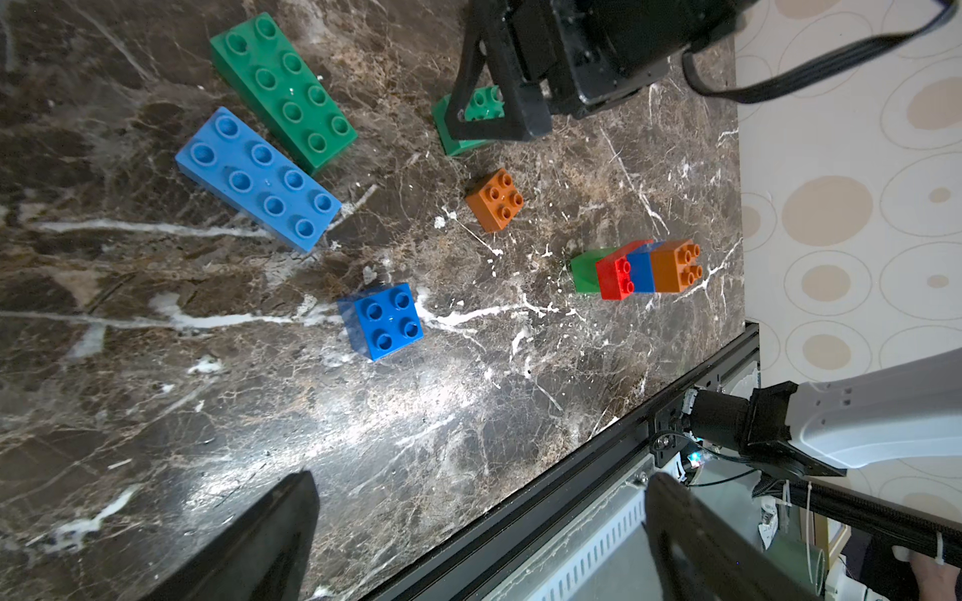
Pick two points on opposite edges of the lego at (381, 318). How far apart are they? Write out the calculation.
Actual size ≈ 3.2 cm
Opposite edges: (373, 292), (392, 352)
Apparent size = √((392 - 373)² + (352 - 292)²) = 63 px
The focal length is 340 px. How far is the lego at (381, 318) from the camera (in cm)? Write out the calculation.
Distance = focal length × actual size / apparent size = 340 × 3.2 / 63 = 17.3 cm
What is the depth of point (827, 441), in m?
0.320
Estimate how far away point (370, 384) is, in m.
0.217
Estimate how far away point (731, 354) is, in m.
0.571
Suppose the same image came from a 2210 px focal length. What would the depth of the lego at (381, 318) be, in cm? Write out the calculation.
Distance = focal length × actual size / apparent size = 2210 × 3.2 / 63 = 112.3 cm
